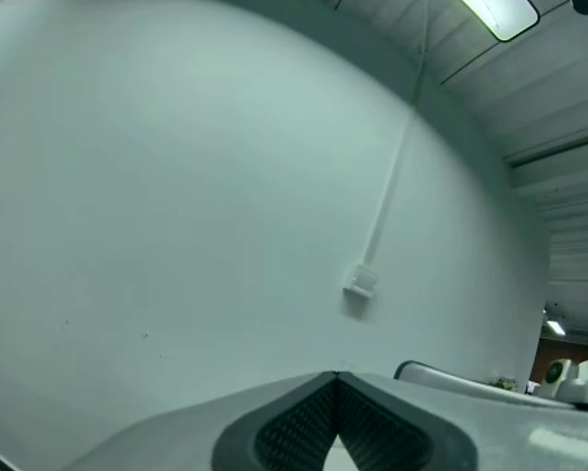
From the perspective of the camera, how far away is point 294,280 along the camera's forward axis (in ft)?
1.93

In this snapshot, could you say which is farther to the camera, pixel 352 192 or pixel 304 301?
pixel 352 192

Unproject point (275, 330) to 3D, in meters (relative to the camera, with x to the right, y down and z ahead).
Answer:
(-0.054, 0.254, 0.554)

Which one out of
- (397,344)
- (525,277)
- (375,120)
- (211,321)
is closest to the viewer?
(211,321)

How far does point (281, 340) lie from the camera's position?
55.2cm

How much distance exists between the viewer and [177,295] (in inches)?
20.24

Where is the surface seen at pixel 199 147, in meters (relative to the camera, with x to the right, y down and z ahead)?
(-0.266, -0.247, 0.589)

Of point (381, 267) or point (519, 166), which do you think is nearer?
point (381, 267)

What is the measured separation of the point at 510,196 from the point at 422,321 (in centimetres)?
111.8

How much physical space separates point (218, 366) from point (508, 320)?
146.4cm

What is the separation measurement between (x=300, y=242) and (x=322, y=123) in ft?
1.35

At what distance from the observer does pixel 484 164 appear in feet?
3.06

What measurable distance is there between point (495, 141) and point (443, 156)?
2.144 feet

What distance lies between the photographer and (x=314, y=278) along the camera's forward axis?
23.70 inches

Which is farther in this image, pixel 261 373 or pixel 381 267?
pixel 381 267

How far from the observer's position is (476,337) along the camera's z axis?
73.4cm

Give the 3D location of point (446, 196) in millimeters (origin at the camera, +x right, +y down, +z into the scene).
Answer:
(640, -184, 793)

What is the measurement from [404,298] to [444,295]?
22.4 centimetres

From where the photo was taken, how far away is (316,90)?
2.343ft

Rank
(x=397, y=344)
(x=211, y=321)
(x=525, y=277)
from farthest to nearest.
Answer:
(x=525, y=277) > (x=397, y=344) > (x=211, y=321)

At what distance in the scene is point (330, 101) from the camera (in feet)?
2.36

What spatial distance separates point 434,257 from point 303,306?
0.55 m

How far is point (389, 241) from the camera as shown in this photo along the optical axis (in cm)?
68.3
